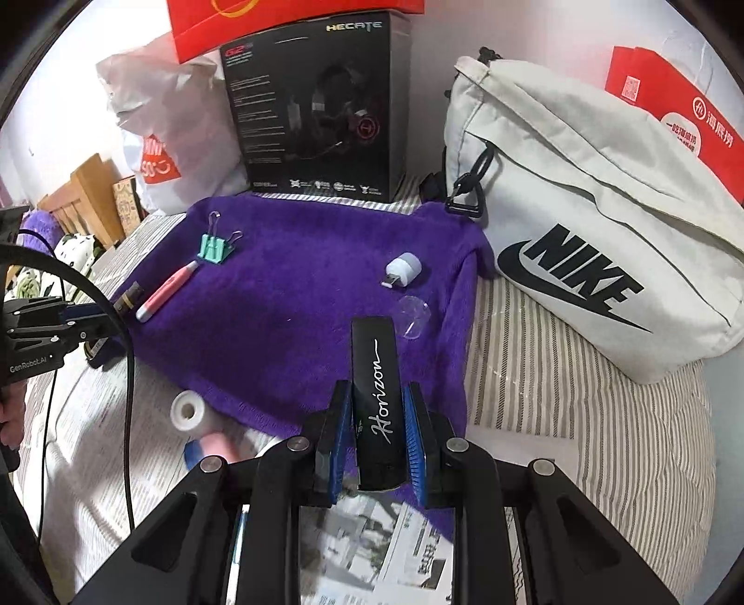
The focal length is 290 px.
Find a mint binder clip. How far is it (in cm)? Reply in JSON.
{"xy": [214, 249], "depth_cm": 26.2}
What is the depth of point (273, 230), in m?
0.288
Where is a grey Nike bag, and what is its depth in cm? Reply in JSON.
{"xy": [594, 241], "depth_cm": 15.1}
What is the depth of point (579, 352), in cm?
20.5
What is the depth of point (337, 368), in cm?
19.7
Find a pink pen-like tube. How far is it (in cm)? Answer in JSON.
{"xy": [167, 290], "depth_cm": 23.6}
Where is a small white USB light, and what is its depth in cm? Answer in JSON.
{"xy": [402, 267], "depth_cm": 22.8}
